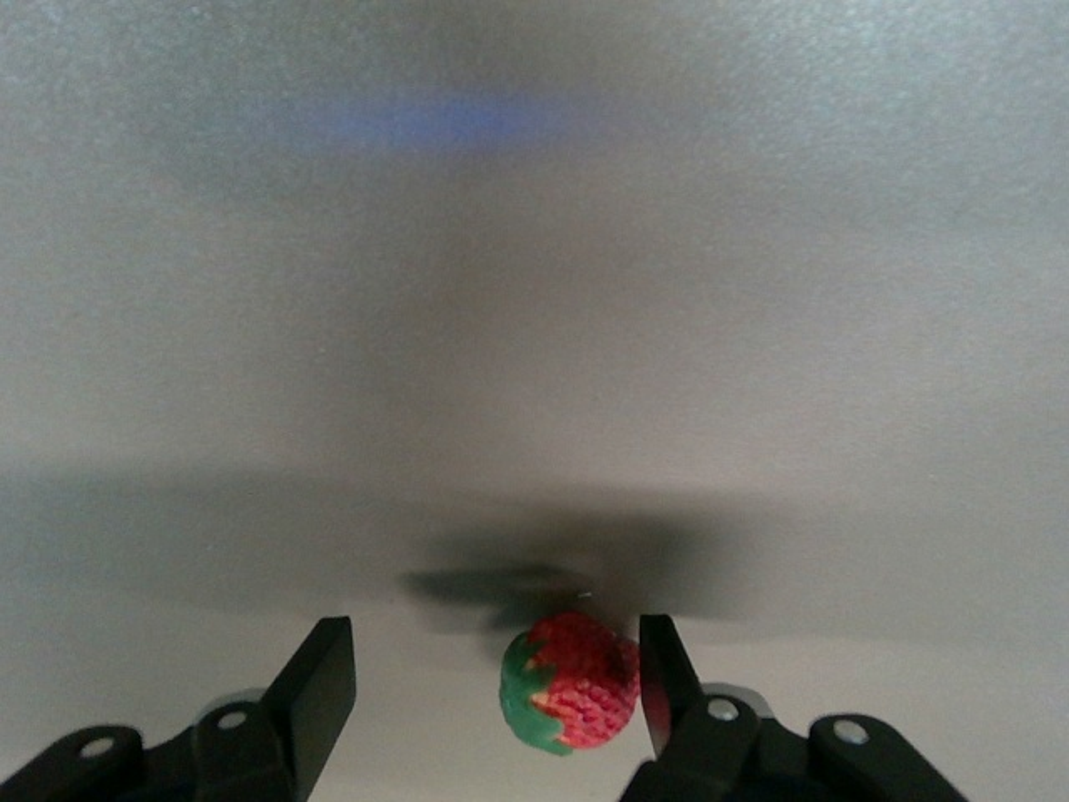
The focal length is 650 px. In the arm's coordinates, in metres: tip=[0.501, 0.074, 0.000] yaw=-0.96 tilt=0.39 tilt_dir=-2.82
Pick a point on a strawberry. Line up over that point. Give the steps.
Strawberry: pixel (570, 672)
Where the gripper would land: (501, 612)
Error right in the image ≈ 0.019 m
Error up in the image ≈ 0.003 m
Image right, in the arm's axes = (cos(yaw), sin(yaw)) = (cos(-0.96), sin(-0.96)) = (0.574, -0.819)
Image up, in the arm's axes = (-sin(yaw), cos(yaw)) = (0.819, 0.574)
Move = error right · image right + error up · image up = 0.019 · (0.574, -0.819) + 0.003 · (0.819, 0.574) = (0.013, -0.014) m
Target = tip + move = (0.501, 0.074) + (0.013, -0.014) = (0.514, 0.060) m
Distance to move = √(0.013² + (-0.014)²) = 0.019 m
Lined up already (within 0.02 m)? 0.019 < 0.02, so yes
